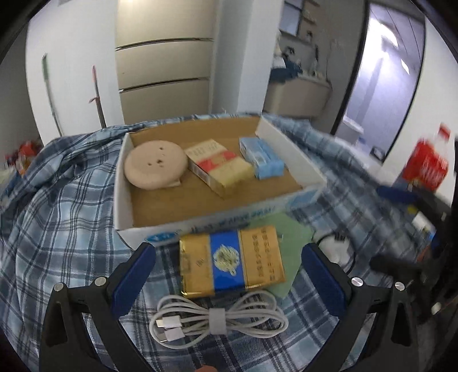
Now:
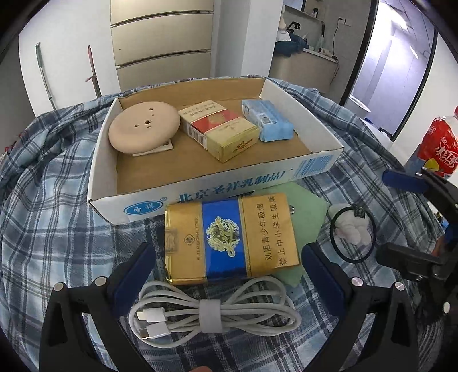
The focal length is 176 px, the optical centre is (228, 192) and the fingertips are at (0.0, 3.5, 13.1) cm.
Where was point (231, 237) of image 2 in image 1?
[233, 260]
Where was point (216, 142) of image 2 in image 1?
[218, 182]
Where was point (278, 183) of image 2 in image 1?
[271, 215]
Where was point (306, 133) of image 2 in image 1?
[295, 169]
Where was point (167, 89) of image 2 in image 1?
[173, 128]
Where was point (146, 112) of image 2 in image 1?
[157, 151]
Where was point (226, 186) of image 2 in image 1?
[228, 220]
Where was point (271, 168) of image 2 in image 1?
[264, 204]
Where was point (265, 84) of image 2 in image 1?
[260, 122]
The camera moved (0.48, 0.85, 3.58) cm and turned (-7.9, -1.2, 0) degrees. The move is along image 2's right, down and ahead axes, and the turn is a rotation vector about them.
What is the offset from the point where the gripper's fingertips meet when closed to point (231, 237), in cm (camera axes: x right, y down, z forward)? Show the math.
Same point in image 1: (233, 260)
Lens distortion: small
With the camera's turn undone = (233, 260) rotated by (7.9, 1.2, 0) degrees = (236, 233)
Disparity in x = 236 - 231 = 5 px, too small to triangulate
Depth ~ 10.8 cm
Right of the camera = (x - centre x) * depth / focal length = (231 - 228) * 10.8 / 176 = 0.2 cm
Down from the camera = (y - centre y) * depth / focal length = (237 - 192) * 10.8 / 176 = 2.8 cm
From the fingertips = (right, down, depth) - fingertips = (0.2, 2.8, 10.8) - (0.0, 3.5, 13.1) = (0.2, -0.7, -2.3) cm
Would the fingertips close on that exact spot? maybe
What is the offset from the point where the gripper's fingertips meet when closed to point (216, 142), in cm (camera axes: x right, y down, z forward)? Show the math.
Same point in image 1: (218, 182)
Lens distortion: too large to triangulate
Depth ~ 16.7 cm
Right of the camera ~ -1.2 cm
Down from the camera ~ -4.9 cm
From the fingertips = (right, down, depth) - fingertips = (-1.2, -4.9, 16.7) - (0.0, 3.5, 13.1) = (-1.2, -8.4, 3.6) cm
Would the fingertips close on that exact spot? no
